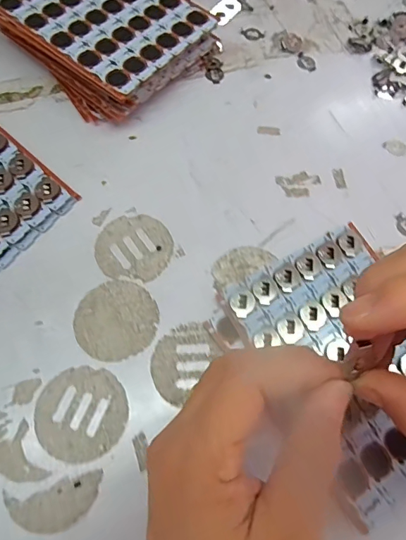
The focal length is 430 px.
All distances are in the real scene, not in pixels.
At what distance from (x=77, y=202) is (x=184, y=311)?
0.12m

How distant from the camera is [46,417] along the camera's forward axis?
26.2 cm

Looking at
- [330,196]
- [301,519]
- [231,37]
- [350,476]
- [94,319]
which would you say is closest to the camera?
[301,519]

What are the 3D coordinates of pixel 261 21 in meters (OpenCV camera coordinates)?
(0.056, -0.241, 0.403)

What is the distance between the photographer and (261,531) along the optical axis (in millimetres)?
155

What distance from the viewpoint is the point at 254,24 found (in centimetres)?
40.1

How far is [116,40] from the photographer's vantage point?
0.33m

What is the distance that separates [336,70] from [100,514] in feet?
1.28

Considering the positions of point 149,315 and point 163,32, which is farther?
point 163,32

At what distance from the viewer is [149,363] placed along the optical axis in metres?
0.28

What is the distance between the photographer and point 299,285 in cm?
29.2

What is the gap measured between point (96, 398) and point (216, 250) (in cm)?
12.6

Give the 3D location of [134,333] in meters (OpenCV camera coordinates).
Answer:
(-0.045, 0.041, 0.284)

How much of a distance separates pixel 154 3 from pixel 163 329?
26.9cm

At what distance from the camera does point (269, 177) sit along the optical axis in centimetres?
33.4

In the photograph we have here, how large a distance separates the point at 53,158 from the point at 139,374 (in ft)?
0.59

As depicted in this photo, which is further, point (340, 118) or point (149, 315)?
point (340, 118)

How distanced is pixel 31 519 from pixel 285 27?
0.44 metres

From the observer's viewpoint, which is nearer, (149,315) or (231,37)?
(149,315)

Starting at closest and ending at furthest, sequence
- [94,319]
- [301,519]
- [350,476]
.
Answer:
[301,519]
[350,476]
[94,319]

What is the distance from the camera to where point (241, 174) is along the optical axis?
334 mm

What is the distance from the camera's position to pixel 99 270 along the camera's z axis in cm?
29.9

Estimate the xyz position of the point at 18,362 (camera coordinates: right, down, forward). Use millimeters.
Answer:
(-116, 58, 273)
